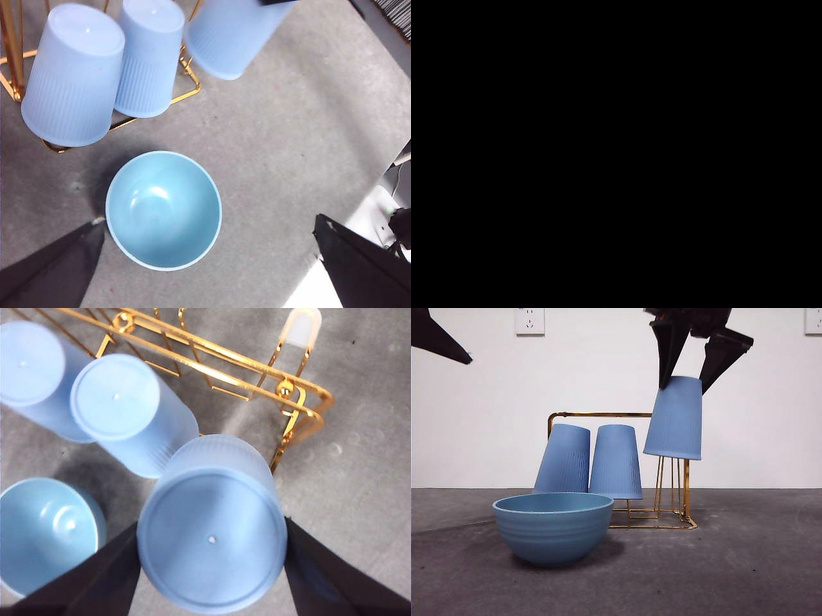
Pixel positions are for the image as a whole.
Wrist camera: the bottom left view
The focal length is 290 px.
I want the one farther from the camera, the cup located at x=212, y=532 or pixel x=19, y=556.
pixel x=19, y=556

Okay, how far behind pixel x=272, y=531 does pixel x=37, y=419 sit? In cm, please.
10.8

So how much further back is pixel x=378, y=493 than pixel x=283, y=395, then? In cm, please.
15.2

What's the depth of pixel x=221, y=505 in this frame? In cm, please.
10.4

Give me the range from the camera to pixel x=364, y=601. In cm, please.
6.8

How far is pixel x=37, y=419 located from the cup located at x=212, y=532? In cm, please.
17.4

